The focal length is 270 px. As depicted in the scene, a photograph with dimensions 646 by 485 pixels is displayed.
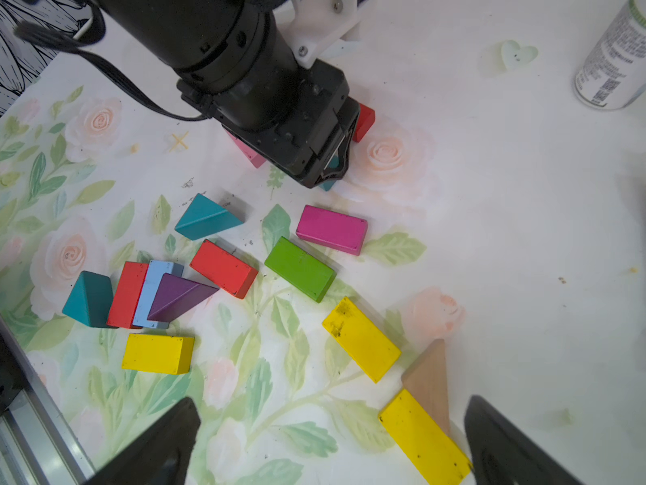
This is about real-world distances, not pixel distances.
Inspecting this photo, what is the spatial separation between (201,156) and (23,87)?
1.295ft

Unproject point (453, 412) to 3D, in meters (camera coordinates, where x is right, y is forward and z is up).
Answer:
(0.097, 0.194, -0.117)

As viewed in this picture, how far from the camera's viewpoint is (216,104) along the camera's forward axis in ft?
0.544

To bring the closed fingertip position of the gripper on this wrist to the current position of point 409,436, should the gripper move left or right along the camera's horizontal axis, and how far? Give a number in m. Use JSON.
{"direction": "right", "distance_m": 0.057}

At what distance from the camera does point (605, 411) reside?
0.574 feet

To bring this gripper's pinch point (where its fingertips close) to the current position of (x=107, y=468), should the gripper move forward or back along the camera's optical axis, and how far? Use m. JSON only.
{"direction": "back", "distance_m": 0.029}

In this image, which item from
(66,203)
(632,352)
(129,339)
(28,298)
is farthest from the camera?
(66,203)

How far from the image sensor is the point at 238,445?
0.723ft

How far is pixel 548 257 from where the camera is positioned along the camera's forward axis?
0.686ft

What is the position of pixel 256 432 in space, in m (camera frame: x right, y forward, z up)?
(-0.055, 0.220, -0.146)

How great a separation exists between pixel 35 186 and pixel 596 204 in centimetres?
60.9

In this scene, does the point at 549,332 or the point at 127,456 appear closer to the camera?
the point at 127,456

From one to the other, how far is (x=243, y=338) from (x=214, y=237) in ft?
0.331

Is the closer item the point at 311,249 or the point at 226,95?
the point at 226,95

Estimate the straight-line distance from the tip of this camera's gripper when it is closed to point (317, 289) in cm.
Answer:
13.7

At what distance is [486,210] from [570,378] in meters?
0.129

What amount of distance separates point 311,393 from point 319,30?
0.243 metres

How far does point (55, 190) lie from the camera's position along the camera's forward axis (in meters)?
0.353

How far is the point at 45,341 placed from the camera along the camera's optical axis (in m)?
0.292

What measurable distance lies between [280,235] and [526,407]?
235 mm

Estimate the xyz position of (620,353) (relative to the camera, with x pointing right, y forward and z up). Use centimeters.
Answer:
(20.9, 18.2, -7.2)

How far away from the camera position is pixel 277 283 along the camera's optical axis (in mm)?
253

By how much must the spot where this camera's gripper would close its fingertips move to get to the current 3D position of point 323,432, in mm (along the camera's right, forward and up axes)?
(-2, 116, -86)

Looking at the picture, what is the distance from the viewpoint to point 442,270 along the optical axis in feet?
0.736

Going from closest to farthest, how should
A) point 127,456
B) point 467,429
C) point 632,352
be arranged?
point 127,456 → point 467,429 → point 632,352

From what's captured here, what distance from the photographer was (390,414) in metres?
0.190

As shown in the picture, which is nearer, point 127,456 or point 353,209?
point 127,456
